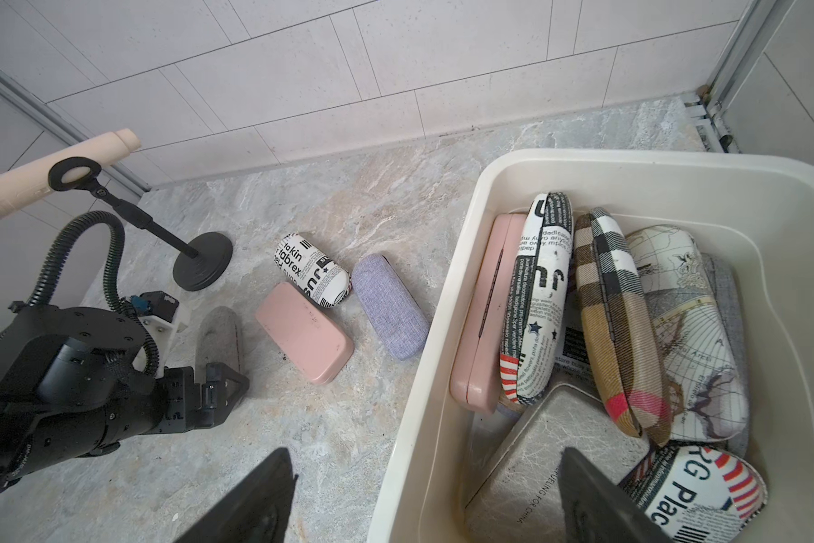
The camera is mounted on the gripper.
<question>How far are the gripper fingertips from the plaid case at [616, 320]?</question>
<answer>16.0 cm</answer>
<question>what depth is the map-print case at [690, 329] at</question>
<answer>20.7 cm</answer>
<question>Q: lateral offset of the flag-striped case at [540, 301] from the end effector's fingertips.</question>
<answer>right: 8.2 cm</answer>
<question>By how much, and which way, is the map-print case at [690, 329] off to the side of the gripper?</question>
<answer>right: 18.3 cm</answer>
